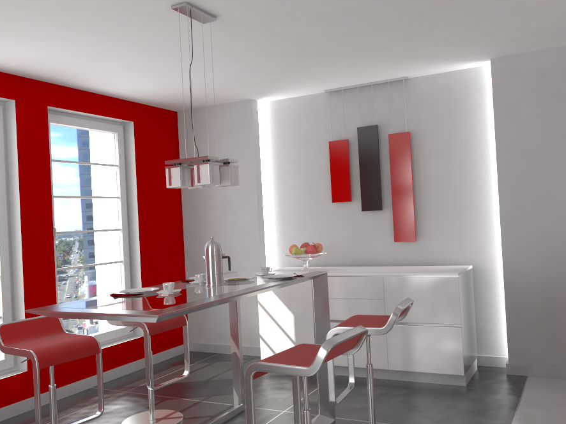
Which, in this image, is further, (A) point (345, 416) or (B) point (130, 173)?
(B) point (130, 173)

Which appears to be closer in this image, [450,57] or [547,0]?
[547,0]

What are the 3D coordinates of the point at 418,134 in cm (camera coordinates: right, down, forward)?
(123, -71, 515)

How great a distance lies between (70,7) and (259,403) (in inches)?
116

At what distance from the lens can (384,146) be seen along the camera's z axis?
17.4 ft

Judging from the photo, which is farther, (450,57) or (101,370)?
(450,57)

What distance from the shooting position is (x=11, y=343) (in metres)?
3.21

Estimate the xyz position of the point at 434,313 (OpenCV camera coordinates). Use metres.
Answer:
(1.19, 0.79, 4.42)

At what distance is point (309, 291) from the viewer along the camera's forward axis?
4930mm

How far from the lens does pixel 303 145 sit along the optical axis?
224 inches

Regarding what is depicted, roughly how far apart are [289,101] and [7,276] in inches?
120

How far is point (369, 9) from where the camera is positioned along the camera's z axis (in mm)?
3401

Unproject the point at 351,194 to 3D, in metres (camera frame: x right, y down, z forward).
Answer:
(0.65, -0.16, 5.40)

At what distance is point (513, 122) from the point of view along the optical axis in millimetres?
4565

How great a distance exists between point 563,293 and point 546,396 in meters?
0.85

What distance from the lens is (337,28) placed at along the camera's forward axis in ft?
12.2

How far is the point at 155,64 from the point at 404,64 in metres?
2.02

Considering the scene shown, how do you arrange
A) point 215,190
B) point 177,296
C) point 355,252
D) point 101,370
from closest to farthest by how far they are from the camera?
1. point 177,296
2. point 101,370
3. point 355,252
4. point 215,190

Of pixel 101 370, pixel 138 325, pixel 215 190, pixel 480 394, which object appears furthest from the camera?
pixel 215 190

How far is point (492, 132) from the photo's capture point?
191 inches

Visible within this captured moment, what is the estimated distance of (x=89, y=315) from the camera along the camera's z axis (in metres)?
2.50

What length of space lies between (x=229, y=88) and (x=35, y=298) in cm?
245

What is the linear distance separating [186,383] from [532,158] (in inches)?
135
